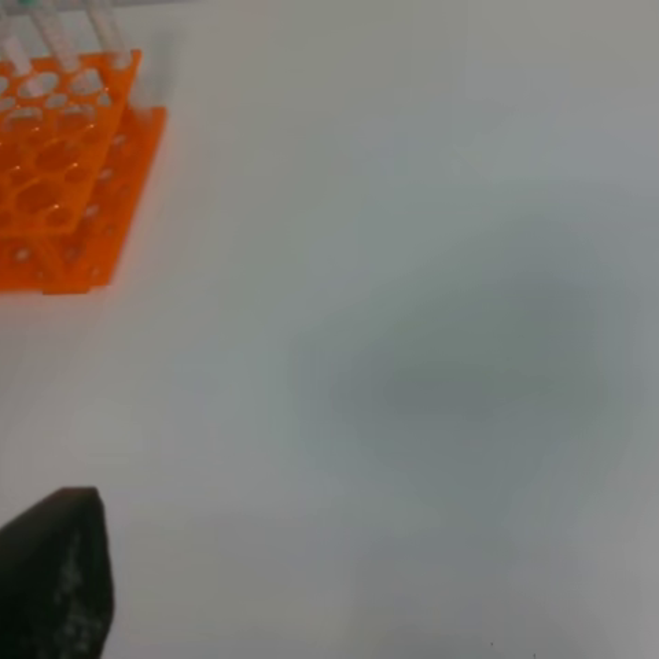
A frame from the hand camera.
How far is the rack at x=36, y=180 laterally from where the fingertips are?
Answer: Left by 20.1 cm.
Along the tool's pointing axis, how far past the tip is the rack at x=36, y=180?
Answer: ~39.5 cm.
